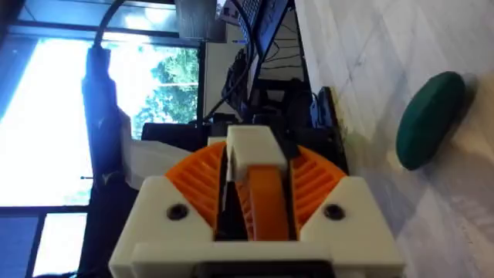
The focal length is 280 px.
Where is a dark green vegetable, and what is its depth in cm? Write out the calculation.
Location: (431, 116)
Edges: (399, 159), (460, 75)
Size in the image = sqrt((460 - 399)^2 + (159 - 75)^2) = 104 px
Real size ≈ 8.2 cm
Distance = focal length * real size / size in the image = 280 * 8.2 / 104 = 22.1 cm
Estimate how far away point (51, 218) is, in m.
2.145
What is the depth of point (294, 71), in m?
2.288
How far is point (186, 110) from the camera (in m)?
2.760
